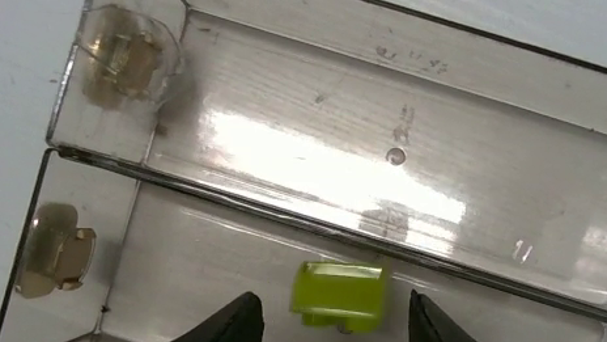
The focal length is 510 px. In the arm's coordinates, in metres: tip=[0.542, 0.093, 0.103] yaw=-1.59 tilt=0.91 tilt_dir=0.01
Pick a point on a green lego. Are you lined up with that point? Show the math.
Green lego: pixel (343, 294)
Going straight down, the gripper lands at: (344, 293)
Offset right in the image ≈ -0.001 m
Offset up in the image ≈ 0.000 m
Image right, in the arm's axes = (cos(yaw), sin(yaw)) = (cos(-1.59), sin(-1.59)) = (-0.019, -1.000)
Image up, in the arm's axes = (-sin(yaw), cos(yaw)) = (1.000, -0.019)
Move = offset right · image right + offset up · image up = -0.001 · (-0.019, -1.000) + 0.000 · (1.000, -0.019) = (0.000, 0.001) m
Goal = tip + move = (0.542, 0.093) + (0.000, 0.001) = (0.542, 0.094) m
Length of the move = √(0.000² + 0.001²) = 0.001 m
Lined up (within 0.02 m)? 0.001 < 0.02, so yes
